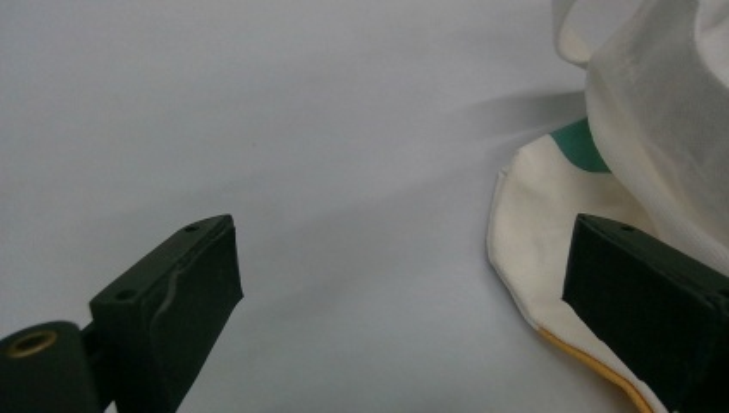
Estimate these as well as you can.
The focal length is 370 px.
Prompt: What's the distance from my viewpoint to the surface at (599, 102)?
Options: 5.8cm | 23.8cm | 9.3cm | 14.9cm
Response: 14.9cm

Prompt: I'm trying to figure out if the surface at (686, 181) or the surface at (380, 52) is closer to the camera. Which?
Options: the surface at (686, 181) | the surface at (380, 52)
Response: the surface at (686, 181)

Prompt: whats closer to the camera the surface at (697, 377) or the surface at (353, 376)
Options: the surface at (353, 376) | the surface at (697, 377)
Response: the surface at (697, 377)

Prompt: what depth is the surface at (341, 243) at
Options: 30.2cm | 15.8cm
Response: 15.8cm

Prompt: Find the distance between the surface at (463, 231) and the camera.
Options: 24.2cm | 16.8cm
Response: 16.8cm

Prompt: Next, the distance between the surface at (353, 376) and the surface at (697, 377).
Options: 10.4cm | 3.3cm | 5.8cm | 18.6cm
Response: 10.4cm

